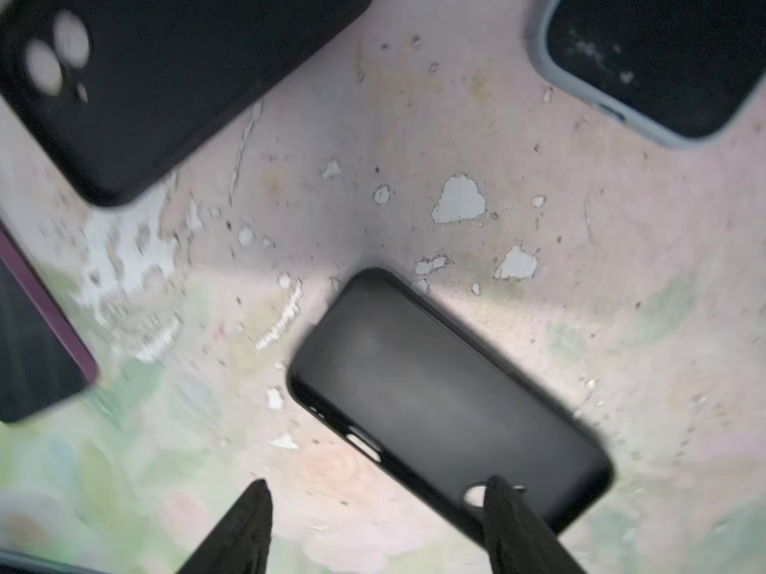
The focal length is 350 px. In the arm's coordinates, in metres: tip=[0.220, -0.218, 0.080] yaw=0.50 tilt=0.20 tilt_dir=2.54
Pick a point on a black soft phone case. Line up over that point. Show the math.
Black soft phone case: pixel (393, 375)
Spot straight below the gripper: (386, 361)
Offset right in the picture ~ 0.003 m
Offset up in the picture ~ -0.006 m
Picture right, in the arm's axes = (cos(yaw), sin(yaw)) = (cos(0.50), sin(0.50)) = (0.878, 0.479)
Picture up, in the arm's axes = (-sin(yaw), cos(yaw)) = (-0.479, 0.878)
Move = offset right * picture right + offset up * picture up = 0.003 * (0.878, 0.479) + (-0.006) * (-0.479, 0.878) = (0.006, -0.004) m
New position = tip + move = (0.220, -0.218) + (0.006, -0.004) = (0.226, -0.222) m
Length of the move = sqrt(0.006**2 + (-0.004)**2) = 0.007 m
Lined up already (within 0.02 m)? 0.007 < 0.02, so yes
